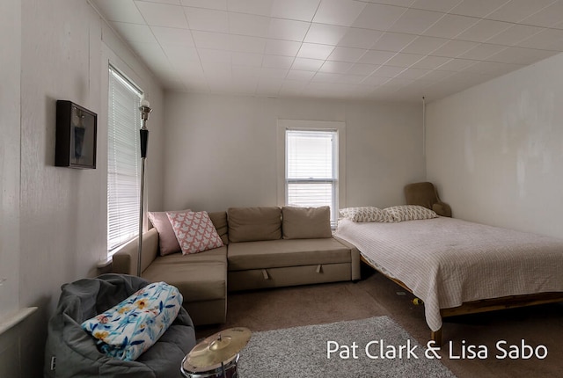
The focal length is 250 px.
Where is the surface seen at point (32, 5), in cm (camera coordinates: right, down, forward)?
(-125, -92, 125)

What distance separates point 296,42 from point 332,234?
2.48m

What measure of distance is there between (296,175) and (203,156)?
55.0 inches

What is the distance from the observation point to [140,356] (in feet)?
3.86

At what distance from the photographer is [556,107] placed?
254 centimetres

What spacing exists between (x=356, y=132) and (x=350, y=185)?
87 cm

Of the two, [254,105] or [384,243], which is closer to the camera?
[384,243]

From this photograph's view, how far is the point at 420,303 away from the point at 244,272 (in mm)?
1754

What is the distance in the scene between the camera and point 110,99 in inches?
83.4

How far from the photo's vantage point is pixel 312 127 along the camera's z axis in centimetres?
388

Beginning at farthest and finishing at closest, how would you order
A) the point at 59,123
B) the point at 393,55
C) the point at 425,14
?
the point at 393,55 → the point at 425,14 → the point at 59,123

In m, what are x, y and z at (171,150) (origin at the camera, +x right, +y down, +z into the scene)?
(-1.54, -0.53, 3.50)

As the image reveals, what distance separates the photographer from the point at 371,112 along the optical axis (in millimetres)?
4082

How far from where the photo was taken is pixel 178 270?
2.24 metres

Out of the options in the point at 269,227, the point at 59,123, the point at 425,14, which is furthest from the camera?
the point at 269,227

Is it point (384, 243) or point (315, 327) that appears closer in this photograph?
point (315, 327)

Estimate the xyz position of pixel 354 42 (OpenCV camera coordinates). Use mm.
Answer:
(677, -1350, 2311)

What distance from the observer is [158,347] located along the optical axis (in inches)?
49.3

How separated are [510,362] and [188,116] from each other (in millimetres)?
4030

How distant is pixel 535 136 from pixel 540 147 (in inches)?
5.1

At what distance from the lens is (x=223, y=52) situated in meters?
2.46

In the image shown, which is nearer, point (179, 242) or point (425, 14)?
point (425, 14)

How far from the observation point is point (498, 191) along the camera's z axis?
313cm
